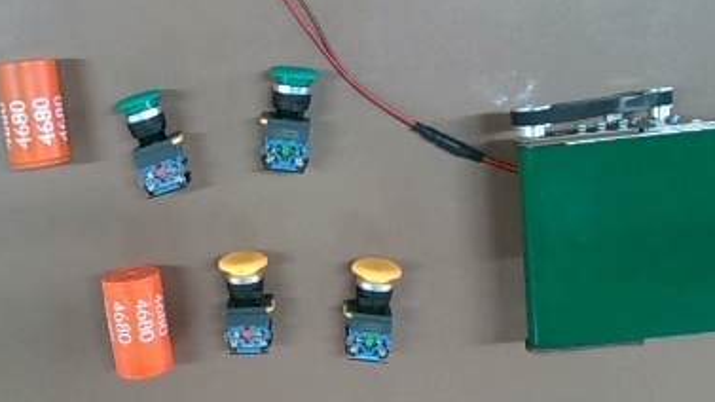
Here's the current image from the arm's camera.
Query: Turning the camera which way, right or left, would fail to move the orange cylinder at pixel (29, 82) toward the centre of the frame?
Result: right
Query: Suppose a robot labels objects in order along a horizontal pass, and the orange cylinder at pixel (29, 82) gets a later label than the yellow button at pixel (370, 270). Did it start at the left or right?
Result: right
